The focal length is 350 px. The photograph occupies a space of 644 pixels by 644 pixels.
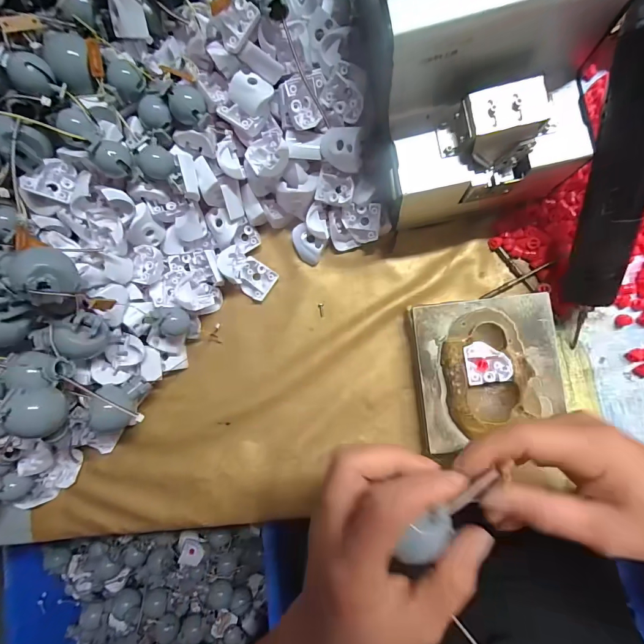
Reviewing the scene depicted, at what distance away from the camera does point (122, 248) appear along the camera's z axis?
0.950ft

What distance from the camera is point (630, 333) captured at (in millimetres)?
285

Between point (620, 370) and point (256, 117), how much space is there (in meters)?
0.35

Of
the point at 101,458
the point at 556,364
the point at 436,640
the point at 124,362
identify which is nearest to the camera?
the point at 436,640

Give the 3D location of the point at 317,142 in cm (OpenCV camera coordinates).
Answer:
(-0.4, -13.9, 27.5)

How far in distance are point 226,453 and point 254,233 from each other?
202mm

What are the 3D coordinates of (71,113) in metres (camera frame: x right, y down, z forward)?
(-0.181, -0.151, 0.257)

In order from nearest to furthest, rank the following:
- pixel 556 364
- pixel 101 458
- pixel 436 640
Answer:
pixel 436 640
pixel 556 364
pixel 101 458

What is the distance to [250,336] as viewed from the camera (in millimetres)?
330

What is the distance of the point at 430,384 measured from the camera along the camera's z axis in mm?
280

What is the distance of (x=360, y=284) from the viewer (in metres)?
0.32

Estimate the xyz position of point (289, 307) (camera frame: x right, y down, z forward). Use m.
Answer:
(-0.030, -0.014, 0.325)

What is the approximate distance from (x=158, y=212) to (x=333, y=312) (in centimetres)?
16.9

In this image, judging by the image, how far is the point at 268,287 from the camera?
32.9cm

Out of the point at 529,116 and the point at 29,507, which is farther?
the point at 29,507

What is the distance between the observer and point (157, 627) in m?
0.53

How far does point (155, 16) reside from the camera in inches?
10.30

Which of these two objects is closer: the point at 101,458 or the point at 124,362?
the point at 124,362

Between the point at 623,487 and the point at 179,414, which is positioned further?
the point at 179,414

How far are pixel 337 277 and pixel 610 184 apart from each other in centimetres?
20.2

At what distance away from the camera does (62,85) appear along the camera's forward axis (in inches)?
9.73

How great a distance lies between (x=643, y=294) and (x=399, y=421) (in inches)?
8.72

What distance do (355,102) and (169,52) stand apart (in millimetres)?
148
